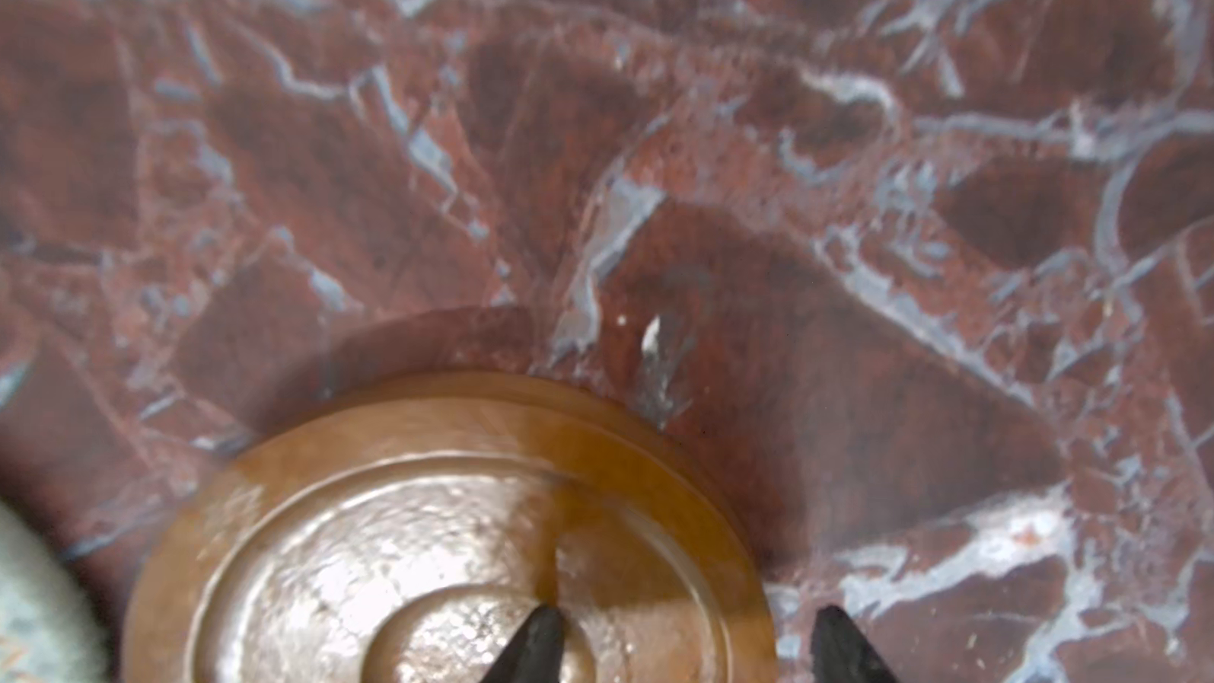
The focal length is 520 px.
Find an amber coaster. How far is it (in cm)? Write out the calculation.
Pixel: (346, 576)
Edge pixels: (140, 580), (758, 580)
Size in the image = 758 - 140 = 618 px
Physical size ≈ 9.5 cm
Depth = focal length · physical size / size in the image = 520 · 9.5 / 618 = 8.0 cm
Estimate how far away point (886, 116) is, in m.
0.08
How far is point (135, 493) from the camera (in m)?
0.09
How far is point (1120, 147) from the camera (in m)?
0.09
